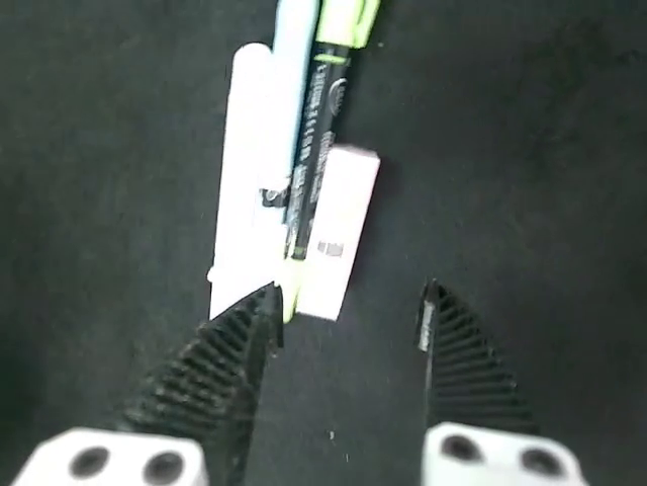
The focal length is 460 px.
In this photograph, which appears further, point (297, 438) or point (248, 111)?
point (297, 438)

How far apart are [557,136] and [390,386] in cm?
11.7

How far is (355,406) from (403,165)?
10.7 centimetres

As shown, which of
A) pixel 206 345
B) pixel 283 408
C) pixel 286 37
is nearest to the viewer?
pixel 206 345

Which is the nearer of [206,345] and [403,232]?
[206,345]

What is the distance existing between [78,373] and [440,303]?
16.2 centimetres

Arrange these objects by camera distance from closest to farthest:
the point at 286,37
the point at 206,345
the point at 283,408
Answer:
the point at 206,345
the point at 286,37
the point at 283,408

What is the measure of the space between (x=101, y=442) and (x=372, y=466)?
0.544 feet

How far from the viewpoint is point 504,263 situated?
0.176 m

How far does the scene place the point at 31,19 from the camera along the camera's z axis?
0.153 metres

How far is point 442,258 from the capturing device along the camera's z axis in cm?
17.6

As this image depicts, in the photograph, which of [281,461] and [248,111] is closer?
[248,111]

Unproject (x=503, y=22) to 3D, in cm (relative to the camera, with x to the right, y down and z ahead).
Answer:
(6.0, -7.0, 15.0)

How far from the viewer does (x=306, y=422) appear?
0.205 metres

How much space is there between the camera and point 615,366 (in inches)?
7.49

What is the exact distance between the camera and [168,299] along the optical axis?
0.608ft

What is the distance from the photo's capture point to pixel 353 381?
0.644 feet

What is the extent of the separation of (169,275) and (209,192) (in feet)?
0.127

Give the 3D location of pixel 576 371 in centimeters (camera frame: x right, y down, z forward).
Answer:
(10.8, 5.5, 19.2)

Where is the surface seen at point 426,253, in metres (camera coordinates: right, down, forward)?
(0.041, 0.005, 0.176)

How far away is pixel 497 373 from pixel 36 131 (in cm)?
16.8

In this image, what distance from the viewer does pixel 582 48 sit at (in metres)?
0.151

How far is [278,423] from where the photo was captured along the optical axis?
0.673 feet
